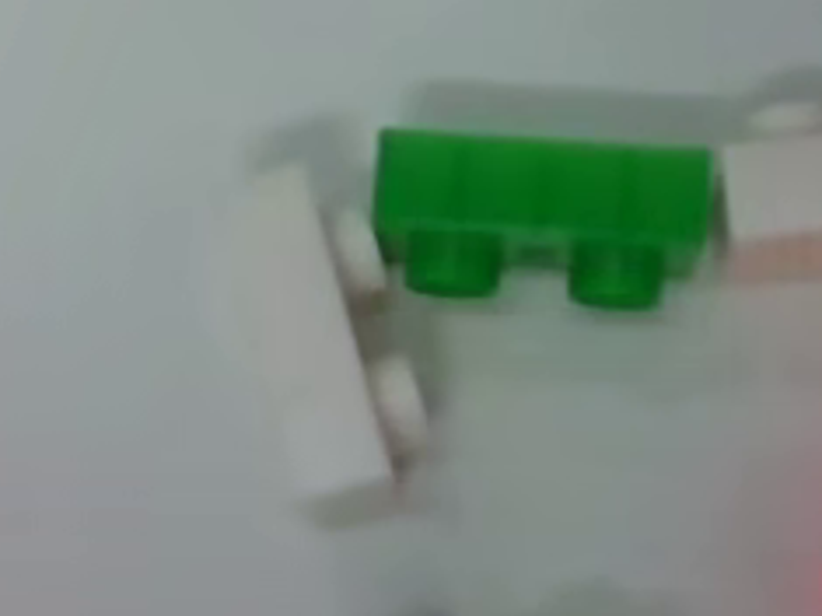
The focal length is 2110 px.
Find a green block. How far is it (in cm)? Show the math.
Location: (466, 204)
Endpoints: (376, 211), (707, 232)
Span in the image = √((707 − 376)² + (232 − 211)²) = 332 px
Real span ≈ 3.1 cm
Depth = focal length × real span / span in the image = 2110 × 3.1 / 332 = 19.7 cm
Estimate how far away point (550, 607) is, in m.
0.20
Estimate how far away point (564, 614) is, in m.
0.20
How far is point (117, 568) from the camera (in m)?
0.21
